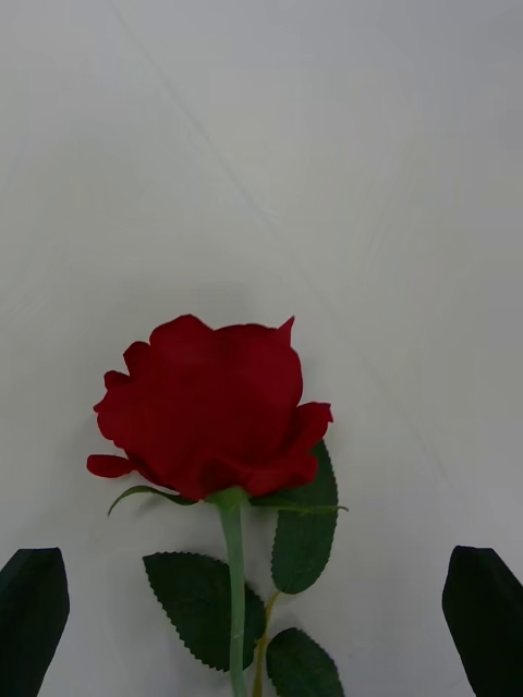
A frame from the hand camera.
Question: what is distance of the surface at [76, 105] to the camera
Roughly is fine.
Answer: Roughly 222 millimetres from the viewpoint.

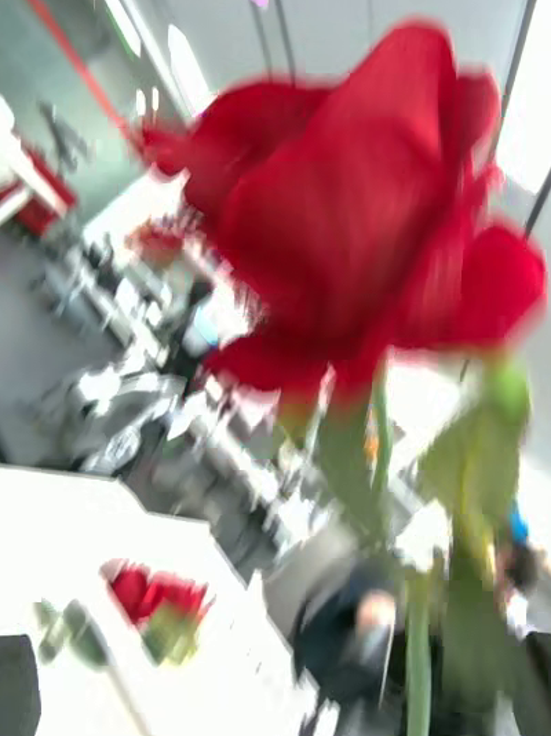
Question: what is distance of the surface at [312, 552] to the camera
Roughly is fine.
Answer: Roughly 1680 millimetres from the viewpoint.

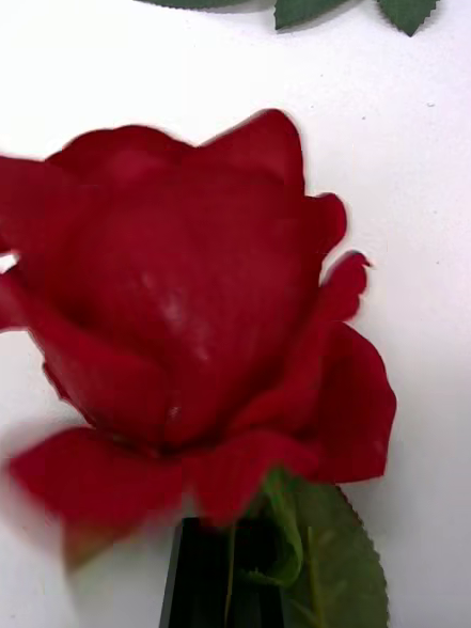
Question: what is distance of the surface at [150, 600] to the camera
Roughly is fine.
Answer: Roughly 103 millimetres from the viewpoint.

